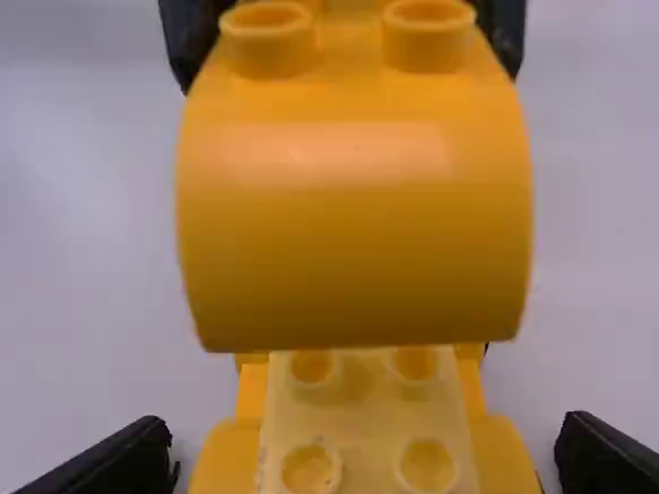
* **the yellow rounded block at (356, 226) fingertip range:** 2.6 inches.
